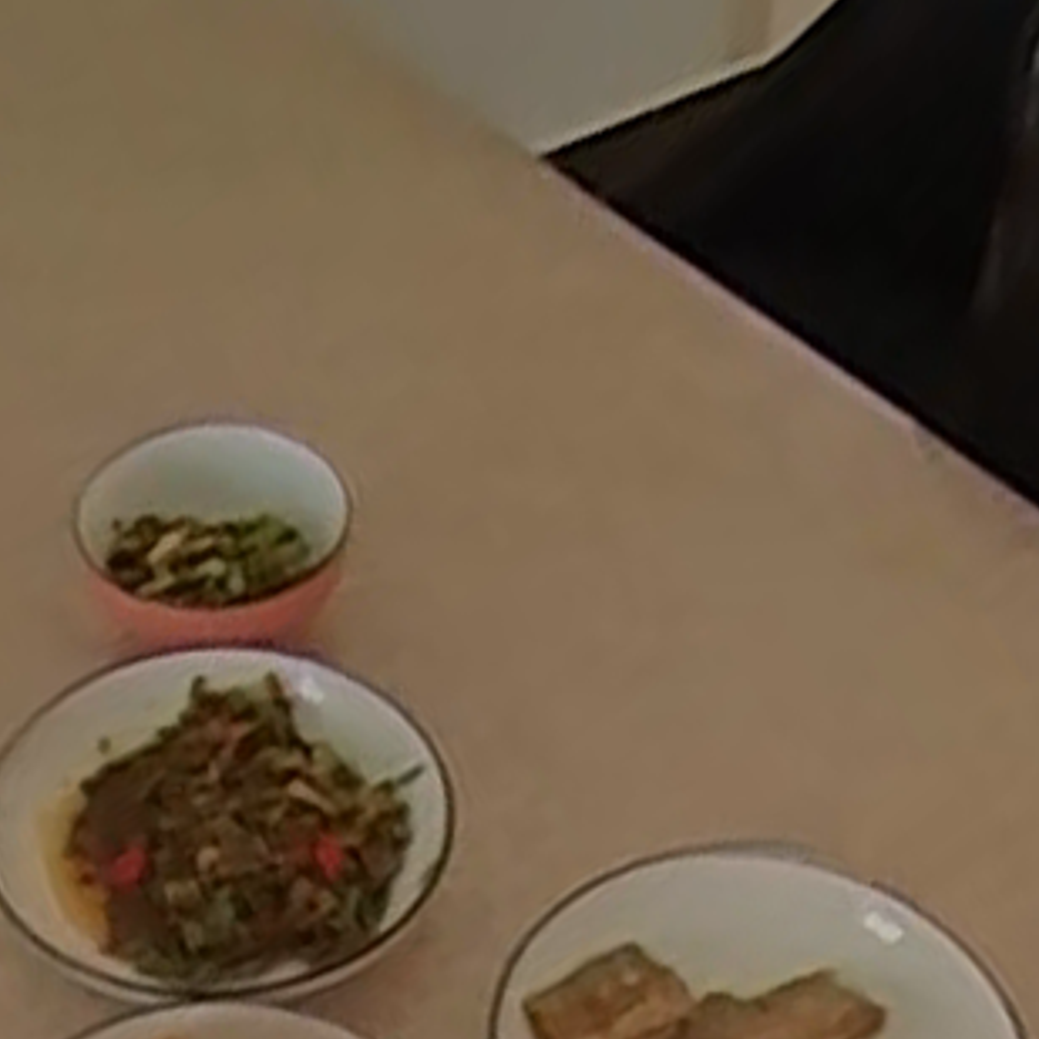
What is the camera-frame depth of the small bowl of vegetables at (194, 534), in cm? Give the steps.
Edge pixels: (72, 527), (351, 527)
True size across the line of sight ≈ 11.5 cm
Size in the image = 351 - 72 = 279 px
Focal length ≈ 2180 px
Distance = focal length × true size / size in the image = 2180 × 11.5 / 279 = 89.9 cm
